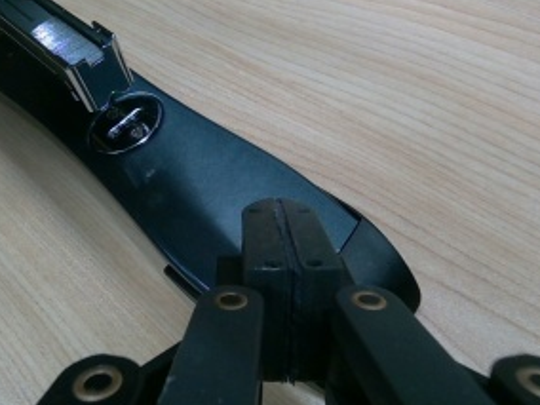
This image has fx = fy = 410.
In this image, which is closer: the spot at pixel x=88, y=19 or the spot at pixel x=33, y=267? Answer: The spot at pixel x=33, y=267.
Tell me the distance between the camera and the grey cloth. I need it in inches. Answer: No grey cloth in view.
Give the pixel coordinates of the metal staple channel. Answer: x=67, y=44
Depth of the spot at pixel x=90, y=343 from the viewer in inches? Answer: Approx. 4.7 in.
